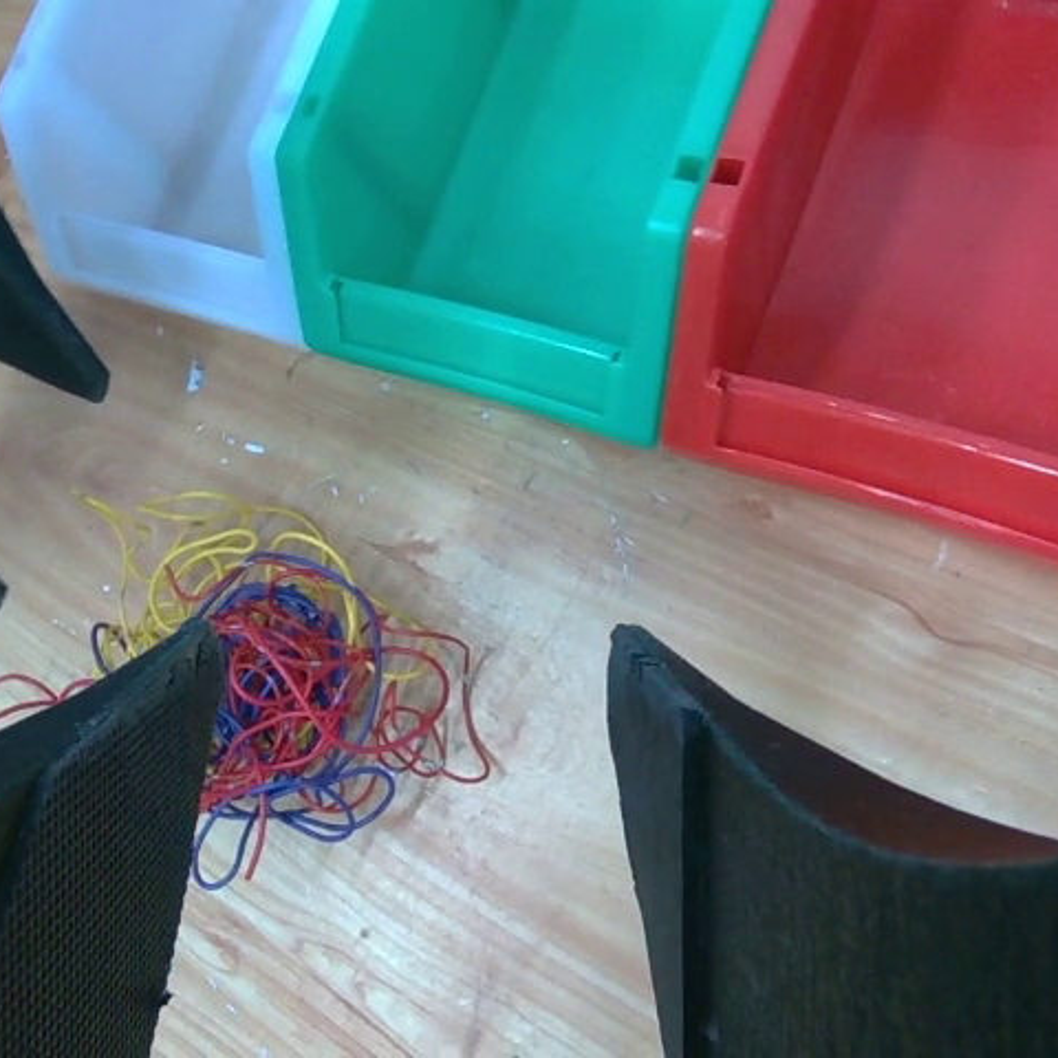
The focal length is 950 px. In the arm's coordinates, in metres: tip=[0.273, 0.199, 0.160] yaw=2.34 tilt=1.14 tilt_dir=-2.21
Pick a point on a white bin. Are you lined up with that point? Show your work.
White bin: pixel (148, 89)
Where the gripper would land if lowered straight down: (601, 703)
Error right in the picture ≈ -0.159 m
Error up in the picture ≈ 0.230 m
Picture right, in the arm's axes = (cos(yaw), sin(yaw)) = (cos(2.34), sin(2.34)) = (-0.696, 0.718)
Picture up, in the arm's axes = (-sin(yaw), cos(yaw)) = (-0.718, -0.696)
Move = error right × picture right + error up × picture up = -0.159 × (-0.696, 0.718) + 0.230 × (-0.718, -0.696) = (-0.054, -0.274) m
Target = tip + move = (0.273, 0.199) + (-0.054, -0.274) = (0.219, -0.075) m
Distance to move = √((-0.054)² + (-0.274)²) = 0.279 m
Lined up (within 0.02 m)? 0.279 ≥ 0.02, so no
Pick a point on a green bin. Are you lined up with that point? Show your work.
Green bin: pixel (505, 131)
Where the gripper would land if lowered straight down: (601, 703)
Error right in the picture ≈ -0.026 m
Error up in the picture ≈ 0.199 m
Picture right, in the arm's axes = (cos(yaw), sin(yaw)) = (cos(2.34), sin(2.34)) = (-0.696, 0.718)
Picture up, in the arm's axes = (-sin(yaw), cos(yaw)) = (-0.718, -0.696)
Move = error right × picture right + error up × picture up = -0.026 × (-0.696, 0.718) + 0.199 × (-0.718, -0.696) = (-0.125, -0.157) m
Target = tip + move = (0.273, 0.199) + (-0.125, -0.157) = (0.148, 0.042) m
Distance to move = √((-0.125)² + (-0.157)²) = 0.201 m
Lined up (within 0.02 m)? 0.201 ≥ 0.02, so no
